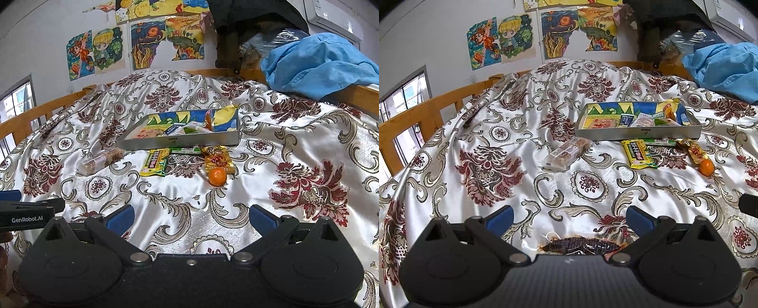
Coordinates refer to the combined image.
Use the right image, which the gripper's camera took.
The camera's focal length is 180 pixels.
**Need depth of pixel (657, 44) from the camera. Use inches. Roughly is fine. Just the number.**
28

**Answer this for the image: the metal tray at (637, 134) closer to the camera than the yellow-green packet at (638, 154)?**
No.

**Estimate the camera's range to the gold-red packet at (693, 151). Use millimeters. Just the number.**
330

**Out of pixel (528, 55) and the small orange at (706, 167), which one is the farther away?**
pixel (528, 55)

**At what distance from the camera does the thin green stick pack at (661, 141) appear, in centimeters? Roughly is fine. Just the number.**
39

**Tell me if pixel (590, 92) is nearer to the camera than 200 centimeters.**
Yes.

